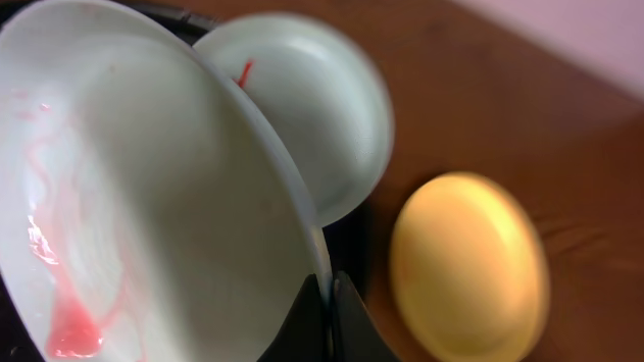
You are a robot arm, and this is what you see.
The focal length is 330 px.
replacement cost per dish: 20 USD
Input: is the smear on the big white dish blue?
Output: No, the smear on it is red to pink.
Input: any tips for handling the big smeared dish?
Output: Grip it firmly by the rim and keep it steady so the wet red smear doesn't drip or spread.
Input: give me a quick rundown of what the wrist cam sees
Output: A large pale dish with a wet red-pink smear fills the left side, right up against the dark gripper tips at the bottom. Behind it is a smaller pale round dish with a red mark, and a yellow round dish sits to the right. The background is a blurry brown surface with a pale pinkish area in the top right corner.
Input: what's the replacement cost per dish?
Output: 20 USD
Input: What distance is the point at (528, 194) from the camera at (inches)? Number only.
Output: 16.4
